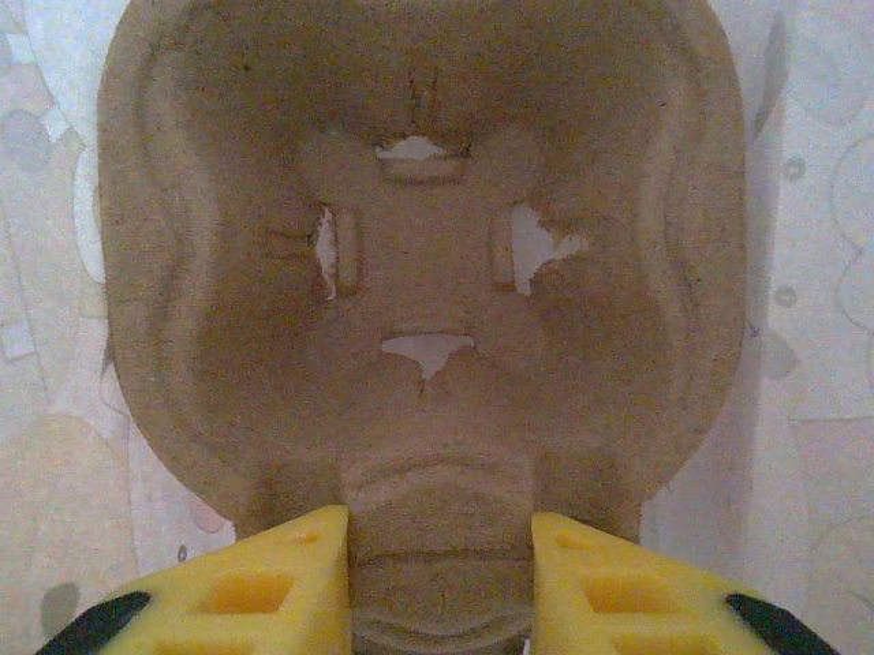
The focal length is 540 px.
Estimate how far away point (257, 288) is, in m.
0.101
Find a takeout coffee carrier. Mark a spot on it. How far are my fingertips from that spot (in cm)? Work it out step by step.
Where the fingertips would meet: pixel (439, 536), depth ≈ 9.3 cm
Takeout coffee carrier: pixel (425, 314), depth ≈ 12.5 cm
Forward = object depth - fingertip depth = 12.5 - 9.3 = 3.2 cm
Right of the fingertips ≈ -0.3 cm
Down from the fingertips ≈ -3.9 cm
Distance = sqrt(forward^2 + right^2 + down^2) = sqrt(3.2^2 + (-0.3)^2 + (-3.9)^2) = 5.1 cm
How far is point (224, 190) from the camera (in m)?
0.093
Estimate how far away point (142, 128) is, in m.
0.084
